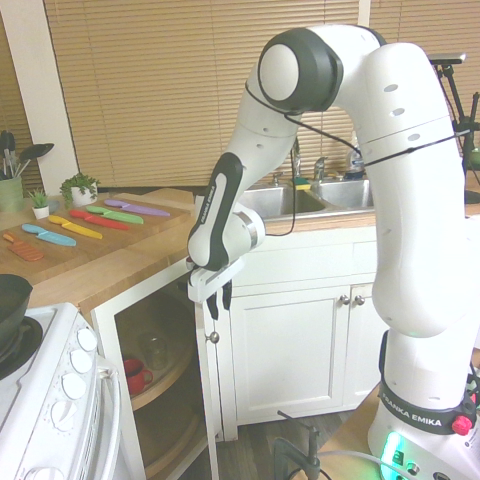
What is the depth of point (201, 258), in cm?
79.1
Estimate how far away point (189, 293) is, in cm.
94.0
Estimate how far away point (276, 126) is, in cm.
65.1
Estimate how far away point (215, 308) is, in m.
1.012
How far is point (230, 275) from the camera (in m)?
1.015
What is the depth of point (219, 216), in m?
0.735
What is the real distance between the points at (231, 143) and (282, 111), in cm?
11.2
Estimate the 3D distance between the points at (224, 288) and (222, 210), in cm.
36.6
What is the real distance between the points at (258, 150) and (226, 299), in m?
0.494
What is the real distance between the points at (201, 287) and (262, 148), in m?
0.387
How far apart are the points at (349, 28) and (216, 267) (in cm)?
46.6
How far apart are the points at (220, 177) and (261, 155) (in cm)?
8.4
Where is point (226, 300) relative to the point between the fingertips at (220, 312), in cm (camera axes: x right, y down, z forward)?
1.6, -3.2, 0.1
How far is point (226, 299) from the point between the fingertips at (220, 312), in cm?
3.9
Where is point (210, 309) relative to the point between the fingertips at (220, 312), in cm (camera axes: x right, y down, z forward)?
-2.7, -1.5, -3.8
